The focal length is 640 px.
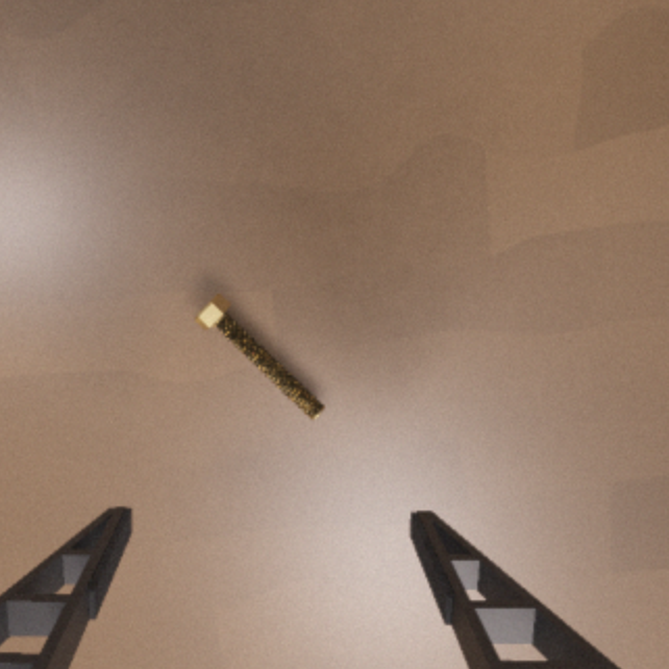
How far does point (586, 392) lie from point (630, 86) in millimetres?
85

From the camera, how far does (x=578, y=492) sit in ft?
0.665

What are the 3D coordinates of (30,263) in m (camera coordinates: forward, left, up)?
(0.176, 0.088, 0.020)

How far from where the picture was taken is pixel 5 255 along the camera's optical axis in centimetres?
17.5

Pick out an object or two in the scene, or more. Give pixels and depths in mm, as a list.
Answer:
- bolt (257, 355): 180 mm

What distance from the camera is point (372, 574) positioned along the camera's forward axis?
0.673 feet

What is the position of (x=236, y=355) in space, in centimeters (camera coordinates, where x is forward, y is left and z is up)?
(18.6, 2.9, -0.6)

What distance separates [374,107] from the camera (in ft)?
0.567

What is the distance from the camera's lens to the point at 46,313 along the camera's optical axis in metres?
0.179

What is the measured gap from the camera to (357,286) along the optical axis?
0.184m

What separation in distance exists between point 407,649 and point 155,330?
0.427ft

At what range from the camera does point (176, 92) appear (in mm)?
168

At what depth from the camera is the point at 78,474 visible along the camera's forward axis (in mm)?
191

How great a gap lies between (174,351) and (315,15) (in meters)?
0.100
